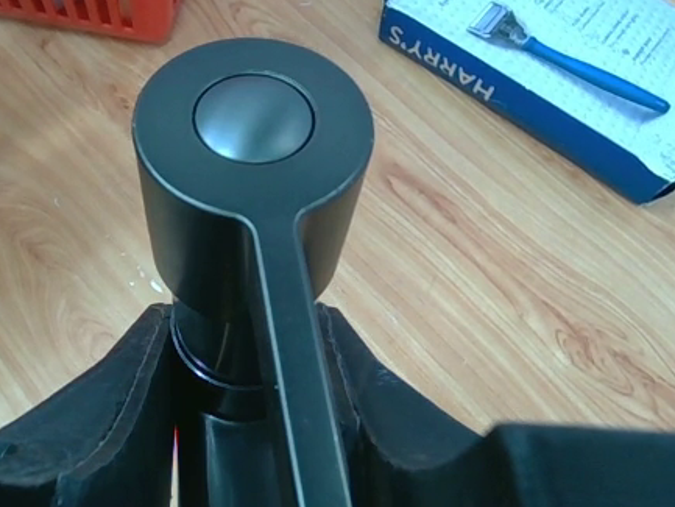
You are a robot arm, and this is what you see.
[request] Can you tell if the point at (501, 490) is closer to the camera than the point at (385, 72)?
[reply] yes
[request] Order the point at (212, 340) and the point at (52, 434) by distance to the camera: which is closest? Tell me briefly.
[reply] Looks like the point at (52, 434).
[request] what is distance of the point at (200, 60) to the camera
Tell me briefly.
[reply] Somewhere near 8.5 centimeters.
[request] What's the as-the-crow-flies distance from the point at (524, 192) to the point at (501, 490)? Tell me briefly.
[reply] Roughly 38.3 centimeters in a straight line.
[request] What's the camera depth reading for the point at (360, 14)? Tell me briefly.
[reply] Roughly 44.5 centimeters from the viewpoint.
[request] how far away is the point at (212, 340) from the point at (360, 14)
Answer in a sentence.
[reply] I get 38.5 centimeters.
[request] Distance, the point at (52, 434) to the point at (385, 72)? Answer in a sentence.
[reply] The distance is about 38.3 centimeters.
